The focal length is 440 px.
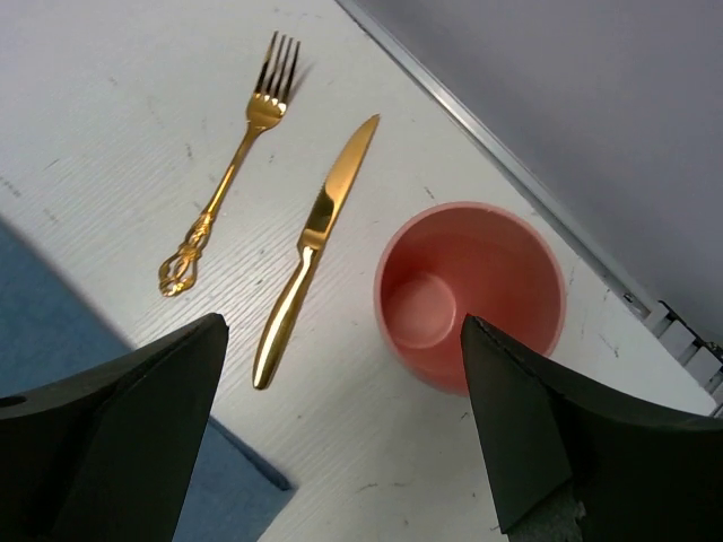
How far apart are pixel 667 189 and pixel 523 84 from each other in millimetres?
126

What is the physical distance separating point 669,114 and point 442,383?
22.3cm

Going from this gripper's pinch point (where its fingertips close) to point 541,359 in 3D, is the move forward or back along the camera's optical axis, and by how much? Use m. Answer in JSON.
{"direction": "back", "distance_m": 0.044}

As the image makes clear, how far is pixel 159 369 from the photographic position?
102 mm

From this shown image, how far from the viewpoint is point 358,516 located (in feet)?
0.981

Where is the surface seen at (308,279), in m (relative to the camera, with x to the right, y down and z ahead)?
(-0.038, 0.001, 0.315)

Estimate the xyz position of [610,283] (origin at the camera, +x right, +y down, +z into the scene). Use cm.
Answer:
(19.5, 0.5, 34.4)

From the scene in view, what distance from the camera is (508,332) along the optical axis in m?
0.248

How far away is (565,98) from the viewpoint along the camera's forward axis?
12.23 inches

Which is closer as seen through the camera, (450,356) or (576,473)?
(576,473)

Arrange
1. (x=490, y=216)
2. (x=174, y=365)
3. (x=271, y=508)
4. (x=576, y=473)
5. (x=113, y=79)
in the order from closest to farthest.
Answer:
(x=576, y=473) → (x=174, y=365) → (x=490, y=216) → (x=271, y=508) → (x=113, y=79)

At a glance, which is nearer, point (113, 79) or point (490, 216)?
point (490, 216)

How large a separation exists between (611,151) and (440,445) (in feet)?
0.796

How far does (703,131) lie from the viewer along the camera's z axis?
0.260 meters

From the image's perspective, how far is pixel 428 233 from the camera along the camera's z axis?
9.36 inches

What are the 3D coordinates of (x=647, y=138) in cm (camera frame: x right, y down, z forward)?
(18.8, -9.2, 28.8)

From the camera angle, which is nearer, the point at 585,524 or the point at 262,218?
the point at 585,524

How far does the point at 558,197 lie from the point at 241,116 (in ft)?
0.848

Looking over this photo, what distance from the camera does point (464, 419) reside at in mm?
313

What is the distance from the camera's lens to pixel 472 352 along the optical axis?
5.46 inches

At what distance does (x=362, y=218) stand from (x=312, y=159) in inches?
2.26

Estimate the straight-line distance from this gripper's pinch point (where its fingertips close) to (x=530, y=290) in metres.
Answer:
0.121

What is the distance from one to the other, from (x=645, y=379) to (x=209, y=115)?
1.246ft

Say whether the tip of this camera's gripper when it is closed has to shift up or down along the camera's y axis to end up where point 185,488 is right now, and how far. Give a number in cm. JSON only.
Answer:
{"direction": "down", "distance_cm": 4.0}

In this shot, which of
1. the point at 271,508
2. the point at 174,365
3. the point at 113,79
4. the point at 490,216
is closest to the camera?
the point at 174,365

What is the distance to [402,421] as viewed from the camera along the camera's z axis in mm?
309

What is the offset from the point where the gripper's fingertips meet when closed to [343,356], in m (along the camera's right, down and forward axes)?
(-0.006, 0.039, 0.162)
